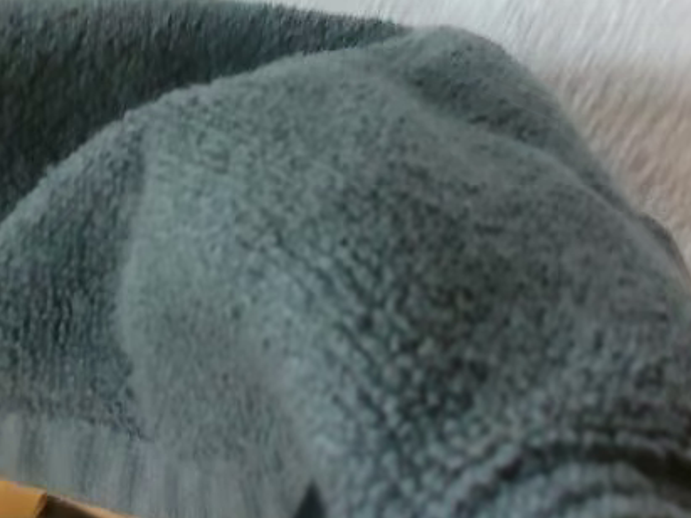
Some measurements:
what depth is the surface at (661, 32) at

39.1 centimeters

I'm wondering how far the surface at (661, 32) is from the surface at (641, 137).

4.0 centimeters

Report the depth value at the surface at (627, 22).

40.0 centimeters

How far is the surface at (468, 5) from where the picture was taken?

44.5 centimeters

